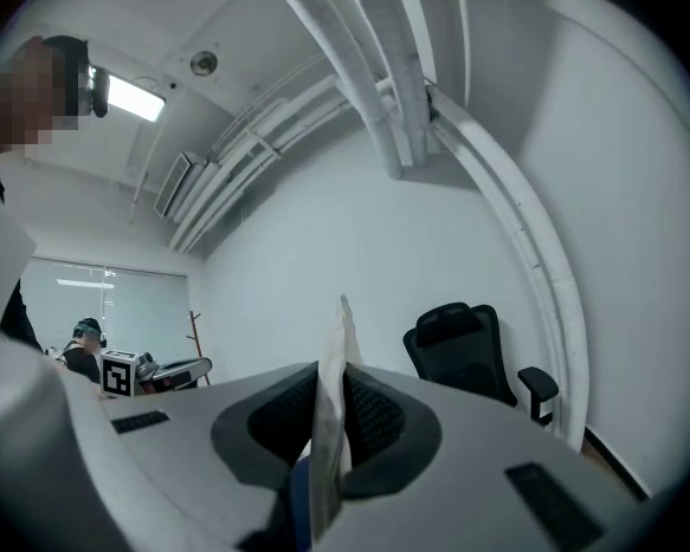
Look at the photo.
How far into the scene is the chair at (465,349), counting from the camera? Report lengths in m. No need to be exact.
0.78 m
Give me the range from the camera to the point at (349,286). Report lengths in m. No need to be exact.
1.22 m
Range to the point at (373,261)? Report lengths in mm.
1168 mm
